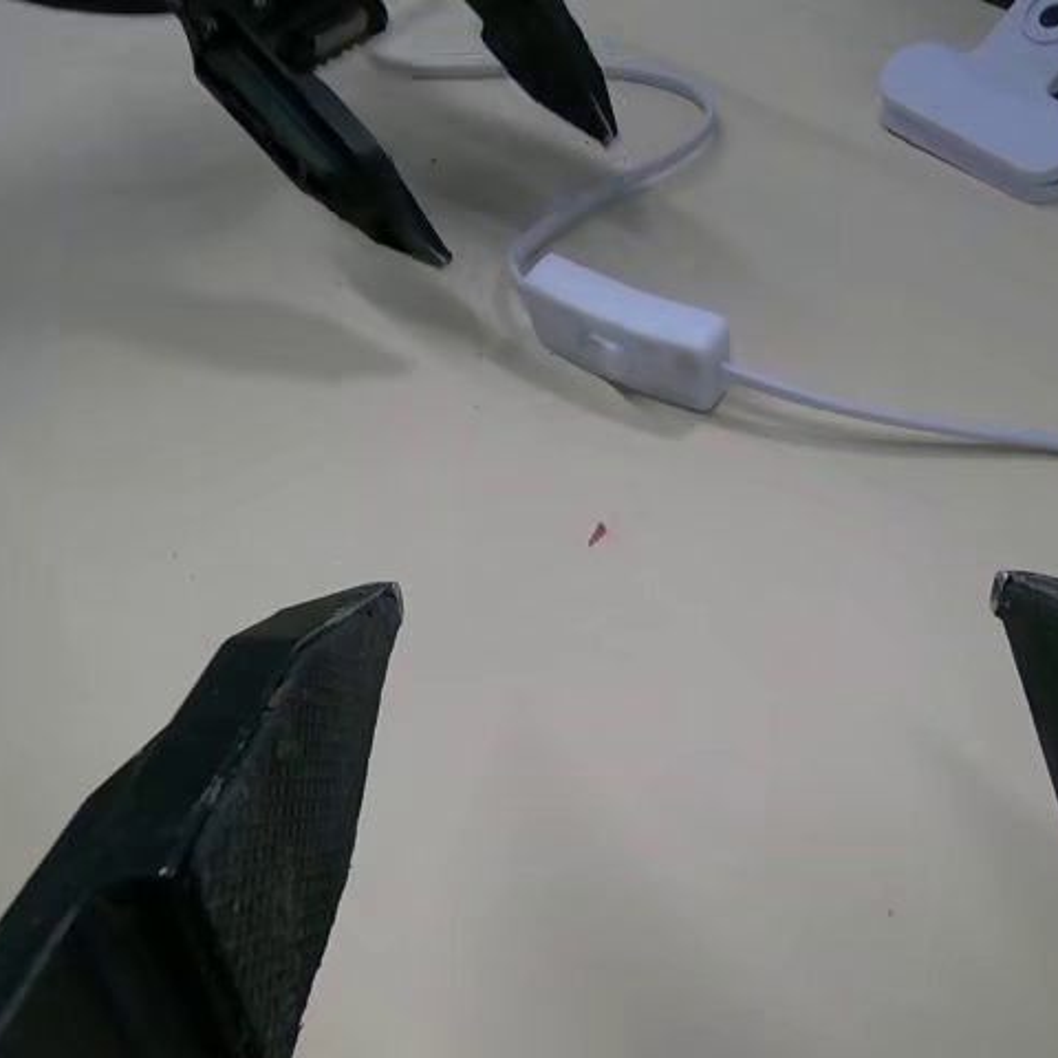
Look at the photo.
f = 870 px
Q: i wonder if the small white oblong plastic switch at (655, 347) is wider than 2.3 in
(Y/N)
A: N
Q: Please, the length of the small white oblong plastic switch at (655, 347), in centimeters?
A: 5.8 cm
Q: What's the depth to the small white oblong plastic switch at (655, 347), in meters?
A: 0.219 m
